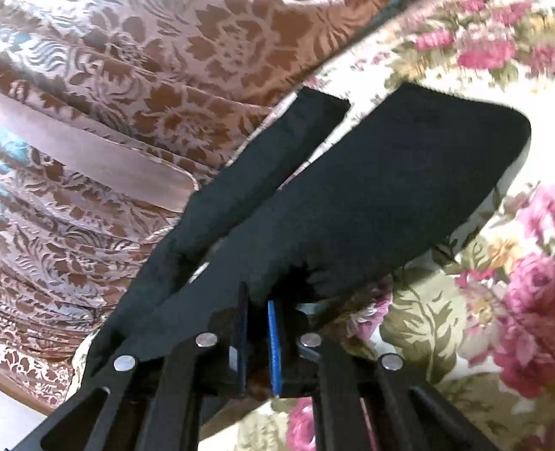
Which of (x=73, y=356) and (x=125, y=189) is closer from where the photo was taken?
(x=125, y=189)

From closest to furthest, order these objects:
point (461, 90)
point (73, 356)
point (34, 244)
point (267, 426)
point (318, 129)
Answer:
1. point (267, 426)
2. point (461, 90)
3. point (318, 129)
4. point (34, 244)
5. point (73, 356)

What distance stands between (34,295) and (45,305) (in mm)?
46

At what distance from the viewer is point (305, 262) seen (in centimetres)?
13.2

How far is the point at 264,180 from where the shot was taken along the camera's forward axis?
0.930 feet

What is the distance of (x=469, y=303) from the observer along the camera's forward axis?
3.57 inches

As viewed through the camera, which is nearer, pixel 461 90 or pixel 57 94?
pixel 461 90

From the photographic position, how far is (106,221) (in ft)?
1.500

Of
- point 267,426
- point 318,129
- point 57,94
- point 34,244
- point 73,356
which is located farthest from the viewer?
point 73,356

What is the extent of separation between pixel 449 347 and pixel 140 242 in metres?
0.558

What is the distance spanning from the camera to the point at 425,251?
0.120 metres

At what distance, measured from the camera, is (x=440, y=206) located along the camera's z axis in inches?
4.34

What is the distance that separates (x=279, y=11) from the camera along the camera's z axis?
0.280m

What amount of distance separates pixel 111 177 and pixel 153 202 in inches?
4.04

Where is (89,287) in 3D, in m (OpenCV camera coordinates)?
(-0.479, 0.162, 0.536)

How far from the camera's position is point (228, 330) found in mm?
88

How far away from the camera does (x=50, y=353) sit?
1.933ft

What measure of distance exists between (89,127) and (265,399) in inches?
18.20

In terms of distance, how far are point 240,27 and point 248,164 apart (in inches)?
8.44

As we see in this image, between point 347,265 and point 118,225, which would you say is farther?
point 118,225

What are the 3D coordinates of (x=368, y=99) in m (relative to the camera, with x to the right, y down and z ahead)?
(0.097, -0.130, 0.240)

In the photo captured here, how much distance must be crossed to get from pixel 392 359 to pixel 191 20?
43.5 cm

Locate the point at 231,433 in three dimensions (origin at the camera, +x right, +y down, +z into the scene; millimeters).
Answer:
(-26, 136, 131)
